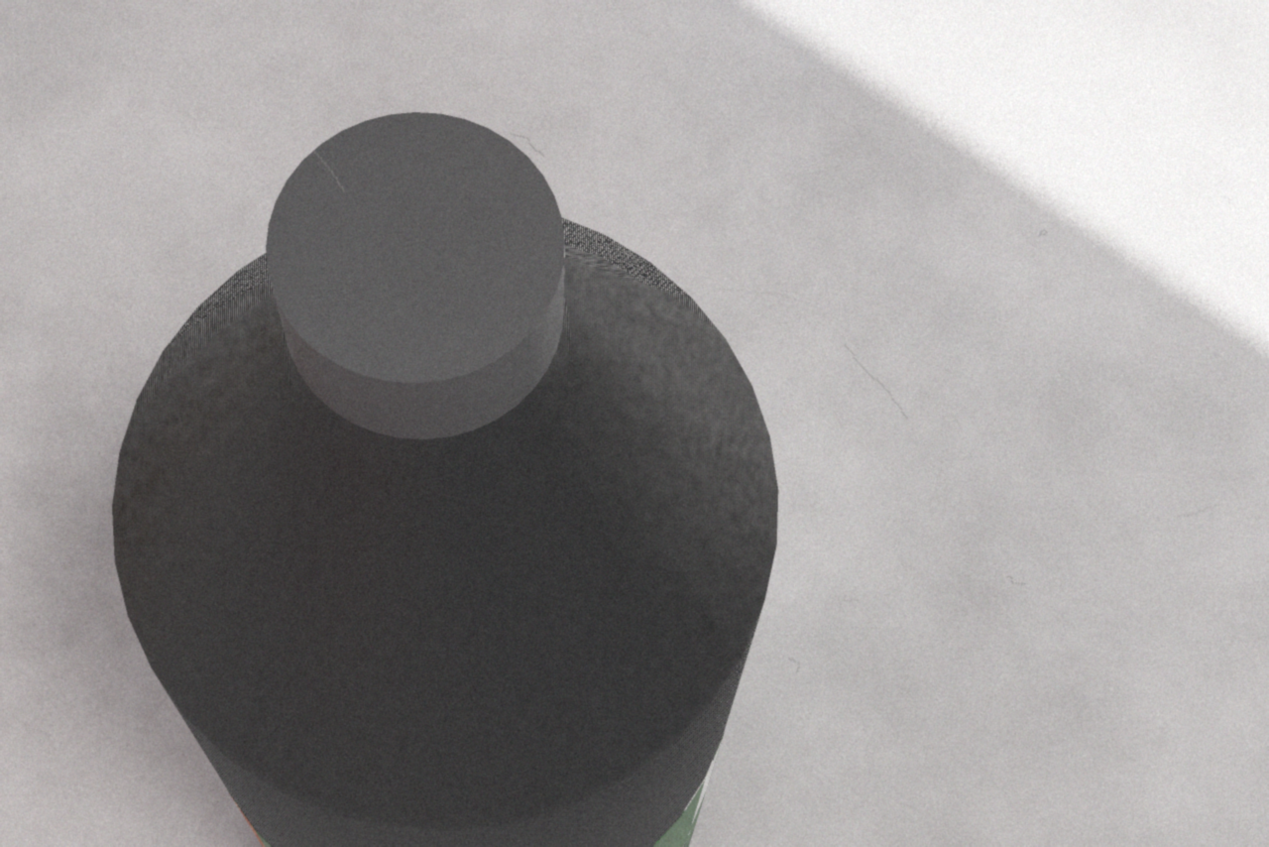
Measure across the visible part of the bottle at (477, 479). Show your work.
Physical span ≈ 8.6 cm
Edges: (116, 479), (776, 479)
Span in the image = 776 − 116 = 660 px
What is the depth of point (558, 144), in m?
0.585
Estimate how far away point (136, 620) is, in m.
0.296
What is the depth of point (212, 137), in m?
0.582
